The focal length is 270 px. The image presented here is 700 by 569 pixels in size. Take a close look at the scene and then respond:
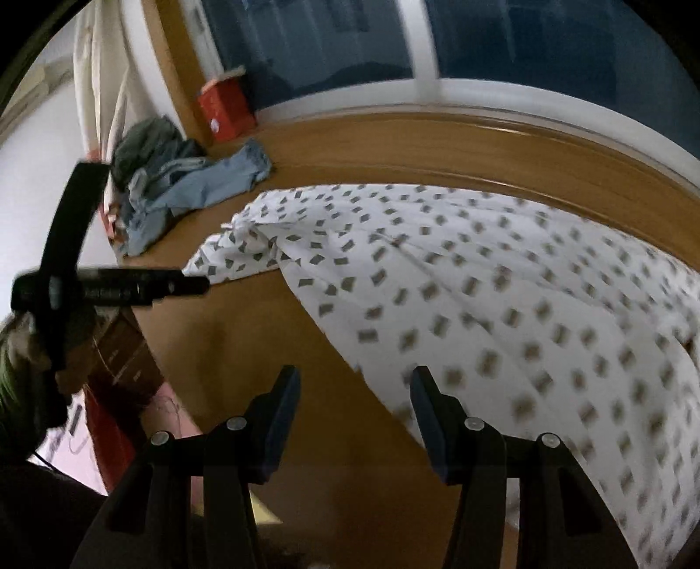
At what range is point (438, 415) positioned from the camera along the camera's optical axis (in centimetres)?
8.6

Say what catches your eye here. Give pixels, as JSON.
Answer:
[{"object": "table", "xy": [245, 342]}, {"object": "red box", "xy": [225, 110]}, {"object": "shirt", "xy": [481, 285]}, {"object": "brown box", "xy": [123, 355]}]

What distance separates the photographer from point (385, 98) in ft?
1.360

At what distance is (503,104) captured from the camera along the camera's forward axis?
0.288 metres

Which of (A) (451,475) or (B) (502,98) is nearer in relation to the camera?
(A) (451,475)

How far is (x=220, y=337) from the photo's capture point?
255 millimetres

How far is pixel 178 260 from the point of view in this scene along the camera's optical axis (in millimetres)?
417

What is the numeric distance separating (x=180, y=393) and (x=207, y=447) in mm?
207

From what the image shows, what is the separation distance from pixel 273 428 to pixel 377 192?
311 millimetres

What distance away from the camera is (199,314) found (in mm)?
288

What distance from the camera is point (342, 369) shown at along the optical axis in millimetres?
199

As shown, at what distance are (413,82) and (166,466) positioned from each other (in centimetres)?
55.2

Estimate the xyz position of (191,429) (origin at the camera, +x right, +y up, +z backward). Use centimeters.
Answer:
(-68.0, -56.4, -90.5)

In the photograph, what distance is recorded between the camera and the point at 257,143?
1.737ft

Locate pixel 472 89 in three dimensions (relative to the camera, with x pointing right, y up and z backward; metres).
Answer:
(0.195, 0.332, -0.301)

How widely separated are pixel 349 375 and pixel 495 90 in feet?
1.472

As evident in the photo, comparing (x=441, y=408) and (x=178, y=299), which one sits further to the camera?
(x=178, y=299)

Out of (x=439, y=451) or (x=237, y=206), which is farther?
(x=237, y=206)
